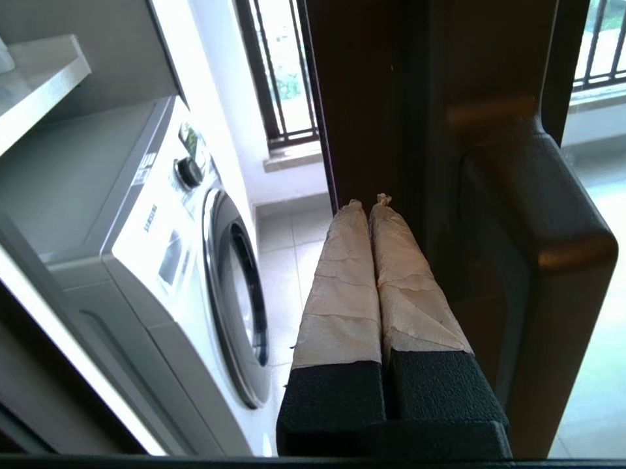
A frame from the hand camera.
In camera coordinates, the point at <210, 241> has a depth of 0.8 metres.
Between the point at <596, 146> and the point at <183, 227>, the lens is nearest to the point at <183, 227>.
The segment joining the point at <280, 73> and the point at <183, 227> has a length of 1.3 metres.
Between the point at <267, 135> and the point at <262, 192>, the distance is 0.3 metres.
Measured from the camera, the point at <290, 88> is 1.9 metres away.
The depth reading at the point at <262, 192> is 2.0 metres.
